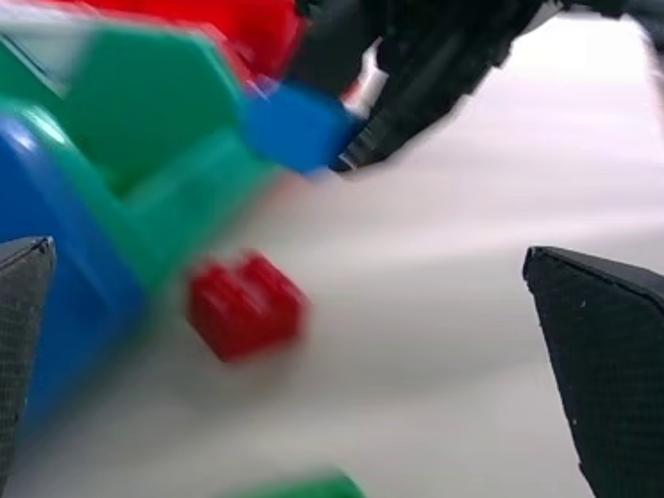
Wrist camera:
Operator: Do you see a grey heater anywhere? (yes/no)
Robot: no
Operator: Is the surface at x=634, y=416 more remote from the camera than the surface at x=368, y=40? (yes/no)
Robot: no
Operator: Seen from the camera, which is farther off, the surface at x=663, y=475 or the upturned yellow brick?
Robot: I can't tell, because I don't see any upturned yellow brick.
